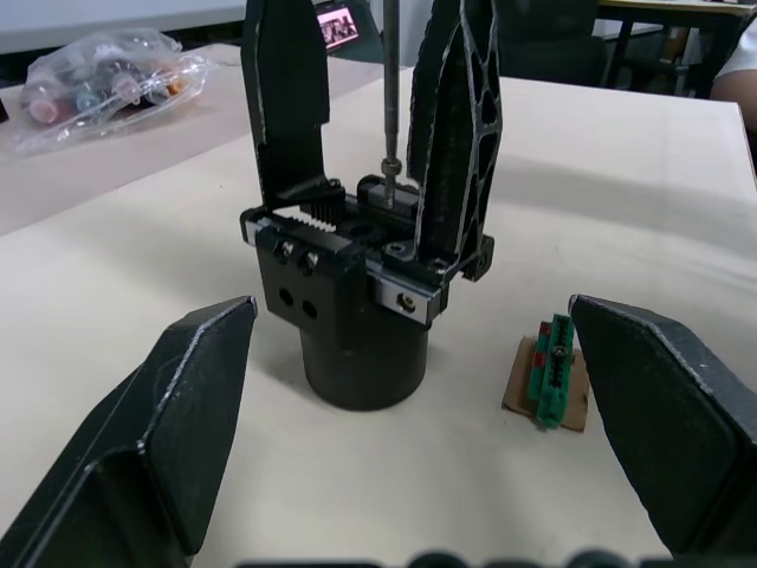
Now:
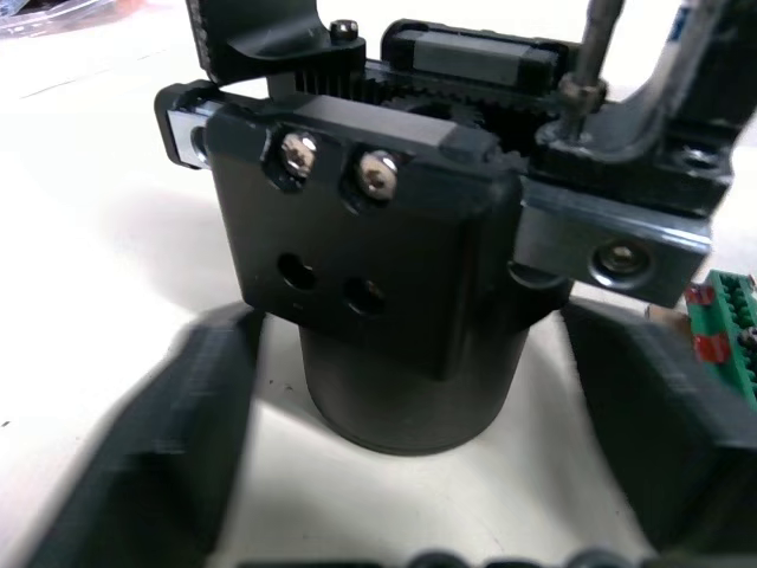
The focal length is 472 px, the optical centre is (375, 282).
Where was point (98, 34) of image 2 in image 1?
[160, 138]
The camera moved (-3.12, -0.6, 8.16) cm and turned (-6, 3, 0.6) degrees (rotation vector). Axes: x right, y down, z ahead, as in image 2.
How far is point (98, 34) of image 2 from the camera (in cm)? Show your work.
Match in image 1: (160, 138)
Lens distortion: small
With the camera's turn undone = (160, 138) rotated by (6, -3, -0.6) degrees = (118, 80)
Parallax in y = 80 - 34 = 46 px
Pixels from centre = 80 - 282 = -202 px
Depth = (focal length × move down - pixels from centre × move ahead) / parallax = (472 × (-0.6) - (-202) × 8.16) / 46 = (-283.2 - (-1648.32)) / 46 = 1365.12 / 46 = 29.7 cm
